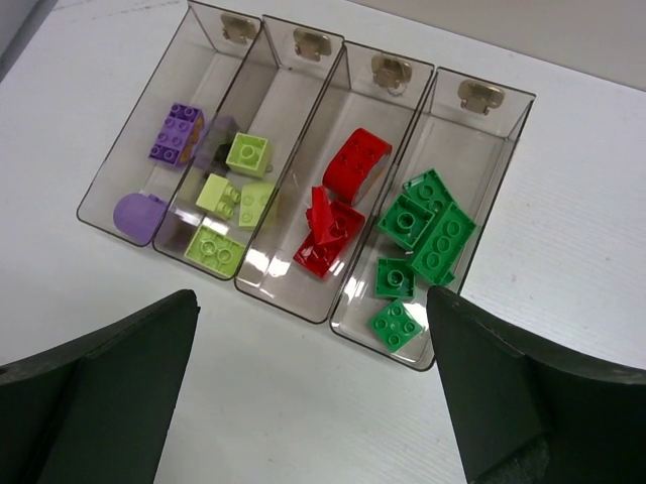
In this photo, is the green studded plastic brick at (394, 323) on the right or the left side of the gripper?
right

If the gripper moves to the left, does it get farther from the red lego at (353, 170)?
yes

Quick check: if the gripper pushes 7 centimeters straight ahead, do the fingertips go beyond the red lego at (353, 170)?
no

